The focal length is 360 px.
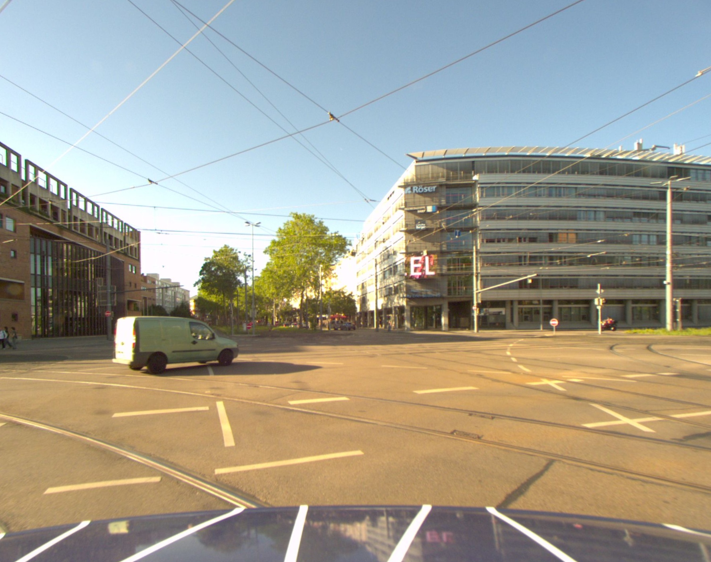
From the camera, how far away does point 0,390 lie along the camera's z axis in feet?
26.1

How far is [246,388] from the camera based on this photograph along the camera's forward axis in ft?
28.4

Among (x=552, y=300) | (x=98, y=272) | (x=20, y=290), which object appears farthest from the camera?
(x=552, y=300)

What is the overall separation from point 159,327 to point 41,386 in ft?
11.4

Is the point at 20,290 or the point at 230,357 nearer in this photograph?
the point at 230,357

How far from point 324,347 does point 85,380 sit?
14410mm

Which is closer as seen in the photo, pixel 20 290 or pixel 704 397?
pixel 704 397

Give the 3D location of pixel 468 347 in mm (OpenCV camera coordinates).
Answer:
(6461, 4027, 22430)

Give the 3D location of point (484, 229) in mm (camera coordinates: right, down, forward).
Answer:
(17549, -6876, 55708)

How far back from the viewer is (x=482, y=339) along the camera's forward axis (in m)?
30.3

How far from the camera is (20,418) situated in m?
5.50

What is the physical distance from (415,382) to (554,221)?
5528 centimetres

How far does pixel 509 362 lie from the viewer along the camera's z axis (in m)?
14.3

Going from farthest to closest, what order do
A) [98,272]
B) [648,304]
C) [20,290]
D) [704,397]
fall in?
1. [648,304]
2. [98,272]
3. [20,290]
4. [704,397]

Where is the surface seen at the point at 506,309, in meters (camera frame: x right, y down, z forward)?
(21.47, 4.49, 56.75)

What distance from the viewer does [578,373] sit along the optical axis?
1169 cm

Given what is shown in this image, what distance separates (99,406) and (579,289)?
204 feet

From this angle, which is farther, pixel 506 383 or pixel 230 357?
pixel 230 357

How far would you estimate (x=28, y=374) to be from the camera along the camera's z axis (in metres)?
10.9

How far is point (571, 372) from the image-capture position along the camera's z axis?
11.6 metres

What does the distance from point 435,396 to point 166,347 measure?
315 inches

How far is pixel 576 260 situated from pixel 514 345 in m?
40.9

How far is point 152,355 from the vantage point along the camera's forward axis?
10.1 meters
